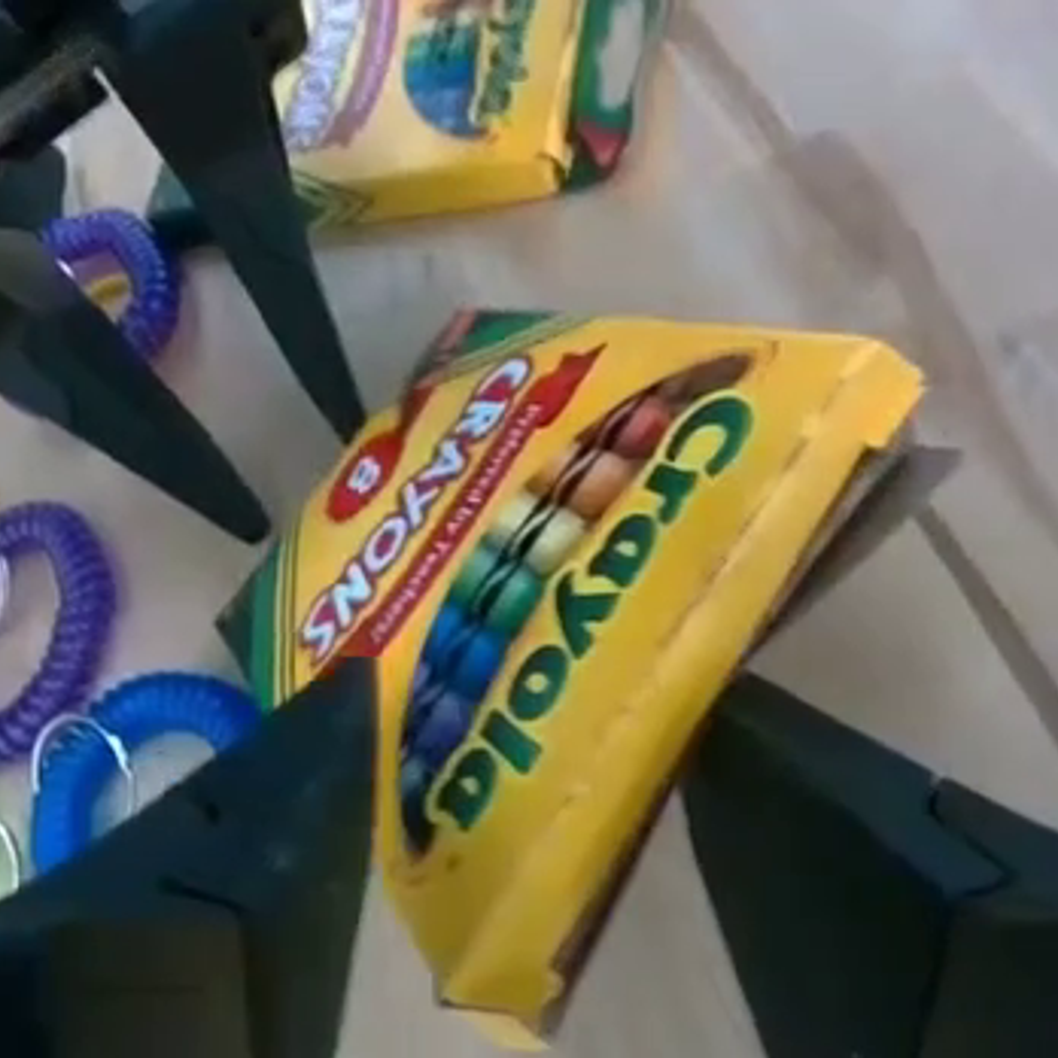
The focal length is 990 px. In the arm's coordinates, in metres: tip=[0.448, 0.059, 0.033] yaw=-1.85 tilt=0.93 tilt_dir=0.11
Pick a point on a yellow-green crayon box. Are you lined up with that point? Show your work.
Yellow-green crayon box: at (609, 579)
Going straight down, the gripper lands at: (546, 711)
Error right in the picture ≈ 0.012 m
Error up in the picture ≈ 0.009 m
Picture right, in the arm's axes = (cos(yaw), sin(yaw)) = (cos(-1.85), sin(-1.85)) = (-0.276, -0.961)
Picture up, in the arm's axes = (-sin(yaw), cos(yaw)) = (0.961, -0.276)
Move = error right * picture right + error up * picture up = 0.012 * (-0.276, -0.961) + 0.009 * (0.961, -0.276) = (0.005, -0.014) m
Target = tip + move = (0.448, 0.059) + (0.005, -0.014) = (0.453, 0.045) m
Distance to move = sqrt(0.005^2 + (-0.014)^2) = 0.015 m
Lined up (within 0.02 m)? 0.015 < 0.02, so yes
